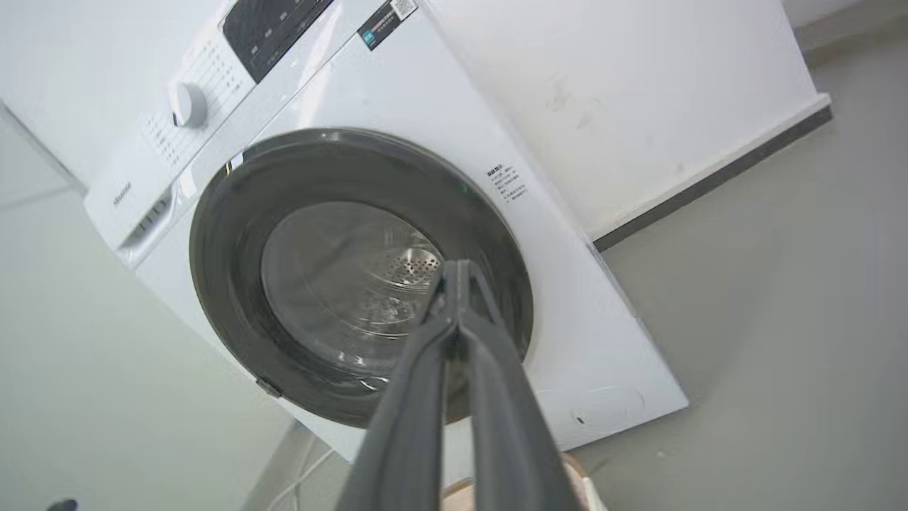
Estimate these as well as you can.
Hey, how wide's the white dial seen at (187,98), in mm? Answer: 39
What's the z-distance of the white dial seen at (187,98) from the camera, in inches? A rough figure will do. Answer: 16
